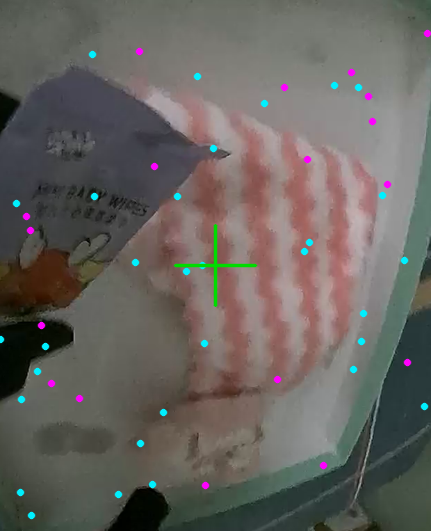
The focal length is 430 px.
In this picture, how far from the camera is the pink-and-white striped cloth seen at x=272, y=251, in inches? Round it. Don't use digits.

Six inches

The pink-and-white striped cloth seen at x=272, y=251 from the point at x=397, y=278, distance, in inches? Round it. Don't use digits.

Four inches

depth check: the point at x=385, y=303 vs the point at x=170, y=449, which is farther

The point at x=385, y=303

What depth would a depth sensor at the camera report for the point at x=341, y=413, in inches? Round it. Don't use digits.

Eleven inches

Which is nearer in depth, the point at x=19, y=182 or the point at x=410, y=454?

The point at x=19, y=182

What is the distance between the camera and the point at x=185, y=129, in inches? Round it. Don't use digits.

Five inches

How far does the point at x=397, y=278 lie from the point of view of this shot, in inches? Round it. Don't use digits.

Nine inches

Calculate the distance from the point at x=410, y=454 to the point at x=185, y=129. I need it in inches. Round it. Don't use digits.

Eighteen inches

